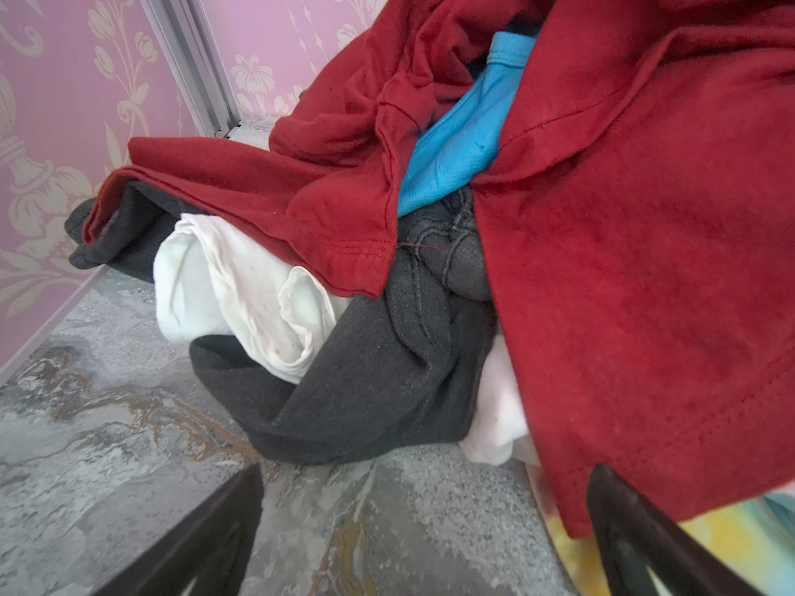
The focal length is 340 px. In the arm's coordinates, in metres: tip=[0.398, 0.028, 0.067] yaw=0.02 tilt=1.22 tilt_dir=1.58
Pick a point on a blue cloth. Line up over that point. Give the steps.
Blue cloth: at (456, 150)
Going straight down, the gripper lands at: (417, 529)
Offset right in the picture: about 0.017 m
Offset up in the picture: about 0.130 m
Picture right, in the arm's axes = (cos(yaw), sin(yaw)) = (cos(0.02), sin(0.02)) = (1.000, 0.020)
Picture up, in the arm's axes = (-sin(yaw), cos(yaw)) = (-0.020, 1.000)
Move = offset right * picture right + offset up * picture up = 0.017 * (1.000, 0.020) + 0.130 * (-0.020, 1.000) = (0.014, 0.130) m
New position = tip + move = (0.398, 0.028) + (0.014, 0.130) = (0.412, 0.158) m
Length of the move = sqrt(0.014^2 + 0.130^2) = 0.131 m
Lined up before moving (within 0.02 m)? 0.131 >= 0.02, so no
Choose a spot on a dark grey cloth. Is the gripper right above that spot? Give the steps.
Dark grey cloth: at (145, 218)
Going straight down, the gripper lands at: (417, 529)
Offset right in the picture: about -0.164 m
Offset up in the picture: about 0.143 m
Picture right, in the arm's axes = (cos(yaw), sin(yaw)) = (cos(0.02), sin(0.02)) = (1.000, 0.020)
Picture up, in the arm's axes = (-sin(yaw), cos(yaw)) = (-0.020, 1.000)
Move = offset right * picture right + offset up * picture up = -0.164 * (1.000, 0.020) + 0.143 * (-0.020, 1.000) = (-0.167, 0.140) m
New position = tip + move = (0.398, 0.028) + (-0.167, 0.140) = (0.231, 0.168) m
Length of the move = sqrt((-0.167)^2 + 0.140^2) = 0.218 m
Lined up (within 0.02 m)? 0.218 >= 0.02, so no
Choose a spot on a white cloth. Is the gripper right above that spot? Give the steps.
White cloth: at (227, 288)
Going straight down, the gripper lands at: (417, 529)
Offset right in the picture: about -0.074 m
Offset up in the picture: about 0.061 m
Picture right, in the arm's axes = (cos(yaw), sin(yaw)) = (cos(0.02), sin(0.02)) = (1.000, 0.020)
Picture up, in the arm's axes = (-sin(yaw), cos(yaw)) = (-0.020, 1.000)
Move = offset right * picture right + offset up * picture up = -0.074 * (1.000, 0.020) + 0.061 * (-0.020, 1.000) = (-0.075, 0.060) m
New position = tip + move = (0.398, 0.028) + (-0.075, 0.060) = (0.323, 0.088) m
Length of the move = sqrt((-0.075)^2 + 0.060^2) = 0.096 m
Lined up (within 0.02 m)? 0.096 >= 0.02, so no
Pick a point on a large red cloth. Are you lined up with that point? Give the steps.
Large red cloth: at (691, 189)
Going straight down, the gripper lands at: (417, 529)
Offset right in the picture: about 0.091 m
Offset up in the picture: about 0.073 m
Picture right, in the arm's axes = (cos(yaw), sin(yaw)) = (cos(0.02), sin(0.02)) = (1.000, 0.020)
Picture up, in the arm's axes = (-sin(yaw), cos(yaw)) = (-0.020, 1.000)
Move = offset right * picture right + offset up * picture up = 0.091 * (1.000, 0.020) + 0.073 * (-0.020, 1.000) = (0.090, 0.075) m
New position = tip + move = (0.398, 0.028) + (0.090, 0.075) = (0.488, 0.103) m
Length of the move = sqrt(0.090^2 + 0.075^2) = 0.117 m
Lined up (within 0.02 m)? 0.117 >= 0.02, so no
